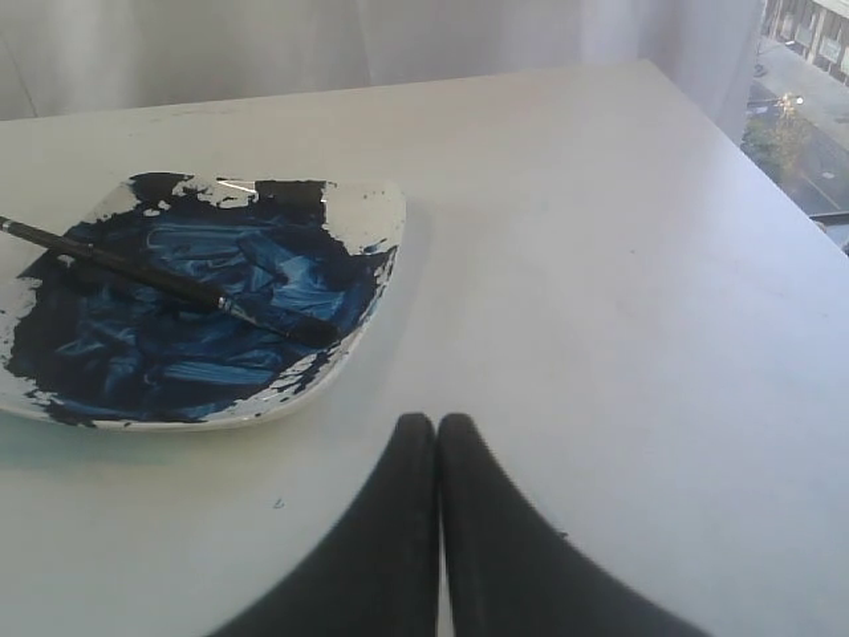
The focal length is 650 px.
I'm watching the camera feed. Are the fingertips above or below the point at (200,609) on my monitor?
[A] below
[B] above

B

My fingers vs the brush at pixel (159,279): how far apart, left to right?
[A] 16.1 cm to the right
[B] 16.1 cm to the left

B

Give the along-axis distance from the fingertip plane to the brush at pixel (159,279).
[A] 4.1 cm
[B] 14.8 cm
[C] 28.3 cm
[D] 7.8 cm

C

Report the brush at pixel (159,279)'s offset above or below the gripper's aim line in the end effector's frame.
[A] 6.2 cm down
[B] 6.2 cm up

A

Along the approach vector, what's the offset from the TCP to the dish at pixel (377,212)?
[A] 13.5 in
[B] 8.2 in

A

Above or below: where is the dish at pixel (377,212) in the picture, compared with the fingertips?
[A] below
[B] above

B

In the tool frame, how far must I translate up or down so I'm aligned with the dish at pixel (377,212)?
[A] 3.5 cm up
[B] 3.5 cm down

B

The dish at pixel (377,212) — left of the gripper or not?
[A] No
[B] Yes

B

